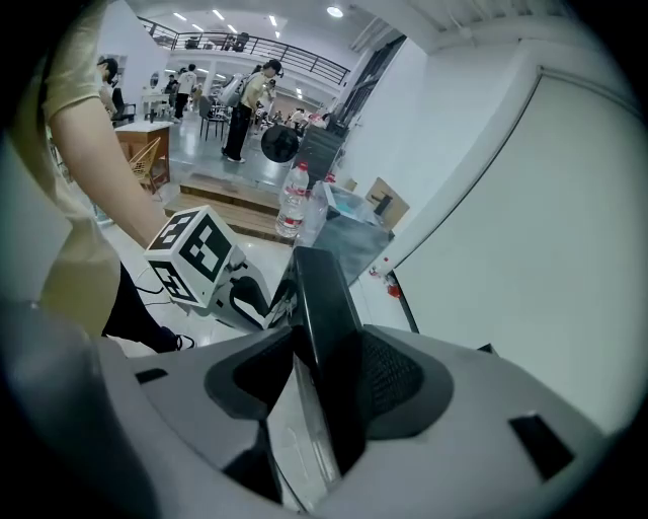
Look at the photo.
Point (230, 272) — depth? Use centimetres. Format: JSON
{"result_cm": 18.2}
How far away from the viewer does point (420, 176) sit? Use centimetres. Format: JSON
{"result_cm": 92.9}
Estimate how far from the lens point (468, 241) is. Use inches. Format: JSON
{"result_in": 29.3}
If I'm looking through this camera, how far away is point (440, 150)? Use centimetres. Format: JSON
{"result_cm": 78.1}
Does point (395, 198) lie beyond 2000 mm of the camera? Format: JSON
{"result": false}
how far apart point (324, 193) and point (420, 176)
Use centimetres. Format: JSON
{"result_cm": 70.4}
